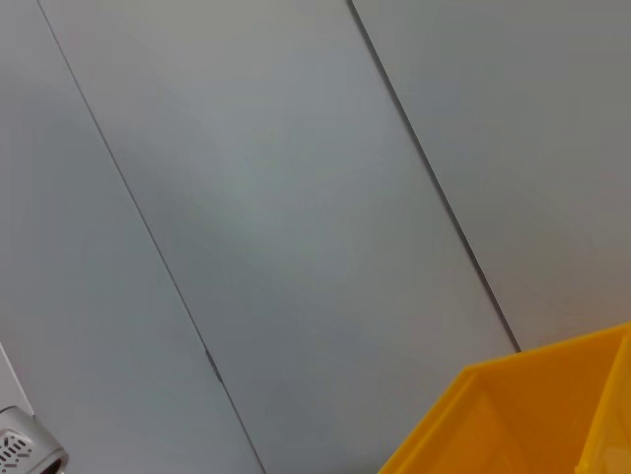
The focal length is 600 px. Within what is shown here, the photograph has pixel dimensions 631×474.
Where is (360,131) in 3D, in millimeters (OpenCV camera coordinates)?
(37, -103, 579)

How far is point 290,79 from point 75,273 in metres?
0.447

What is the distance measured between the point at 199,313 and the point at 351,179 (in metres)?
0.284

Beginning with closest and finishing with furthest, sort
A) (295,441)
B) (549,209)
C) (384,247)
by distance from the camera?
(549,209)
(384,247)
(295,441)

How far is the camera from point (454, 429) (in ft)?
1.490

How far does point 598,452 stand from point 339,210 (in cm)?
35.3

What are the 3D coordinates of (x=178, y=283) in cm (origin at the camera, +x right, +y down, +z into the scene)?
(-18.1, 5.7, 75.5)

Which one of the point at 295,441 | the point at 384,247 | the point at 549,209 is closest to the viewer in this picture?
the point at 549,209

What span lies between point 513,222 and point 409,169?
4.20 inches

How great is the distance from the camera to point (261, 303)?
2.289ft

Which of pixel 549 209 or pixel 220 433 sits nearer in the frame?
pixel 549 209

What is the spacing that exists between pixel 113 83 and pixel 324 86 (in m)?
0.286

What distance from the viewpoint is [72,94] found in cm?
75.5

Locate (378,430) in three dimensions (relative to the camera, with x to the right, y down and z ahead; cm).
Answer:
(6.2, 21.1, 66.2)

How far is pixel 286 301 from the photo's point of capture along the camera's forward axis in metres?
0.679

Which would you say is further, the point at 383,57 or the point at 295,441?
the point at 295,441

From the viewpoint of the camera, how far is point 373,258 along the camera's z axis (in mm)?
609

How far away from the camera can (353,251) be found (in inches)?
24.35

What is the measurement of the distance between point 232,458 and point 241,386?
11.2cm

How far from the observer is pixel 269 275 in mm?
681

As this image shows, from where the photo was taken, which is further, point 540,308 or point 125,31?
point 125,31

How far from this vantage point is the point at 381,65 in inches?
21.70

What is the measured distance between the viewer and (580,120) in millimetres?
477
